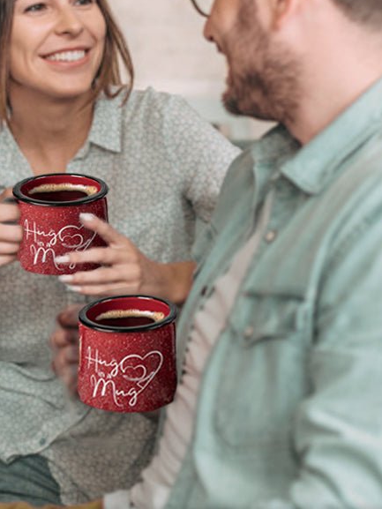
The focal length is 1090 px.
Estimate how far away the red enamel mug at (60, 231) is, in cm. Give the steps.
Edges: (60, 173), (60, 276)
Actual size: about 11.3 cm
Size in the image = 276 - 173 = 103 px
Depth = focal length * actual size / size in the image = 1090 * 11.3 / 103 = 119.6 cm
